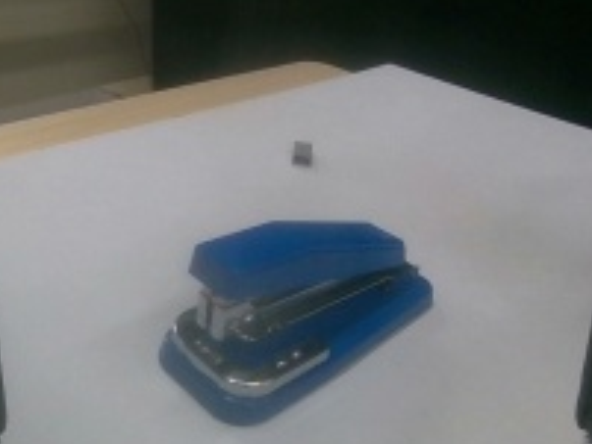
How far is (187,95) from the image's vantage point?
1.965 ft

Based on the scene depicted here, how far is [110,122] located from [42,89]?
4.116ft

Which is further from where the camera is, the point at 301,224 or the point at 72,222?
the point at 72,222

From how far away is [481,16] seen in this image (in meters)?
0.97

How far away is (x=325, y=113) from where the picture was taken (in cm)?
53.8

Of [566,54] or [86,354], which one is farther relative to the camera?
[566,54]

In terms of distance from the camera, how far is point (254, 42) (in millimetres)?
1367

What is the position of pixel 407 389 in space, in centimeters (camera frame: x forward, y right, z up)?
(26.5, 4.5, -7.0)

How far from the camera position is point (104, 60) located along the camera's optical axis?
1.77m

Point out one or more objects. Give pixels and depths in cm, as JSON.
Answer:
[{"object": "stapler", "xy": [296, 310], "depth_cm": 25.8}]

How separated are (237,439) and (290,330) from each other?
0.159ft

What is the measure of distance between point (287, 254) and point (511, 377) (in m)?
0.12

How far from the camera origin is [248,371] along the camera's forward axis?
0.24m

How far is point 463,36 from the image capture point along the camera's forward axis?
999mm

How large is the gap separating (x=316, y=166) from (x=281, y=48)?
0.91 m

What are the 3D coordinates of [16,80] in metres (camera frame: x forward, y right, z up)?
(1.567, -0.703, 0.355)

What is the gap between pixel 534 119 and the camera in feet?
1.93

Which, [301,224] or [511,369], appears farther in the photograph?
[511,369]
